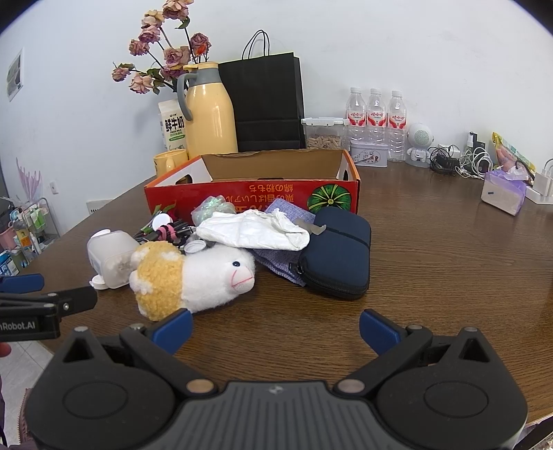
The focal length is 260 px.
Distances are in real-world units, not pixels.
the spot at pixel (156, 63)–the spot at pixel (207, 45) distance: 396 mm.
range to the spot at pixel (88, 82): 788 mm.
lens-to-spot at pixel (237, 174) distance: 570 mm.
